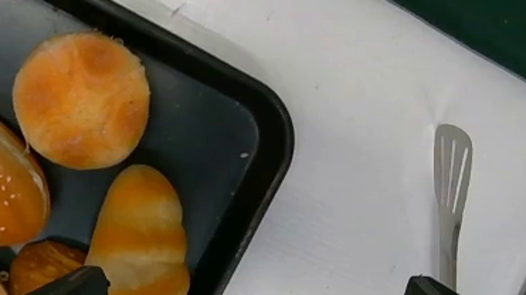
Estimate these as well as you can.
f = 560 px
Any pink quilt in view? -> nope
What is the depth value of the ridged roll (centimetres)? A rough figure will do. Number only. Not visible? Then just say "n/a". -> 29
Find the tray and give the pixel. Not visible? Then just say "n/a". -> 211,138
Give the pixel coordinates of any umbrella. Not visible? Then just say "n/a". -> n/a
